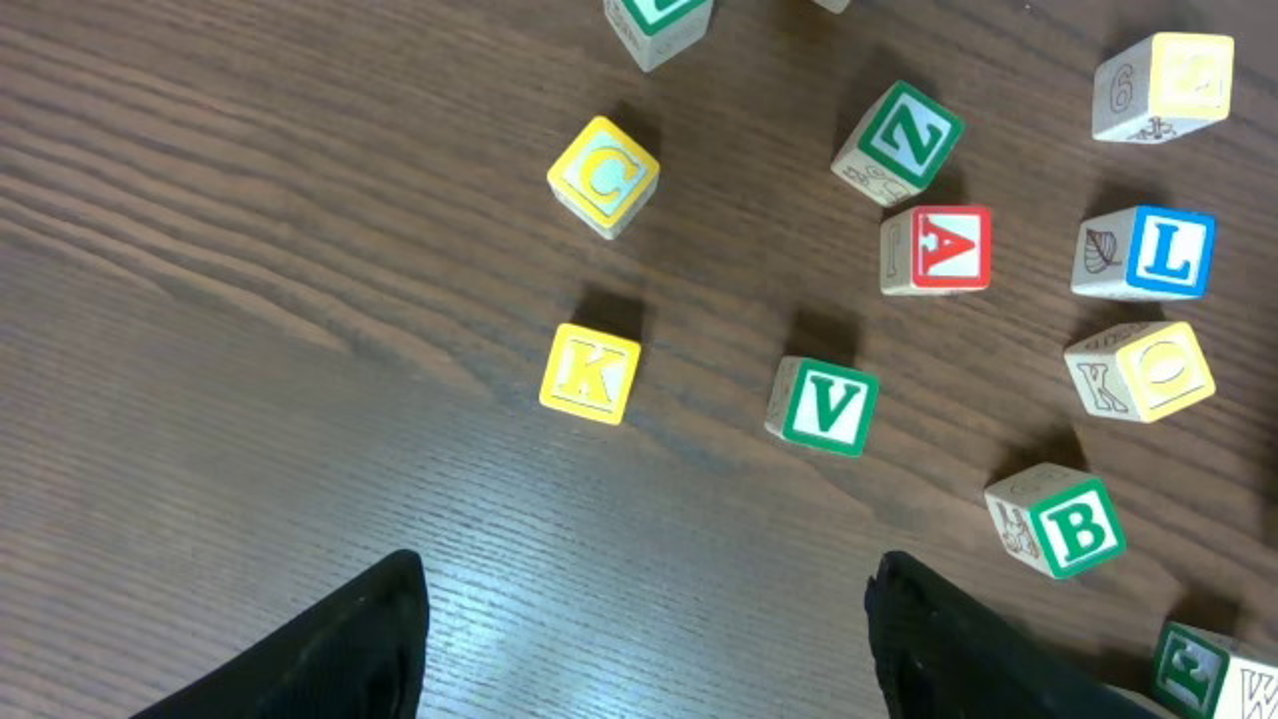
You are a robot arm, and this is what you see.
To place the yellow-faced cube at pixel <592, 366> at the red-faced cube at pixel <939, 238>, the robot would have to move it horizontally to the right in the image.
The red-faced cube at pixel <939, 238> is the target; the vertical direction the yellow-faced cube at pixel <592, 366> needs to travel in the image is up.
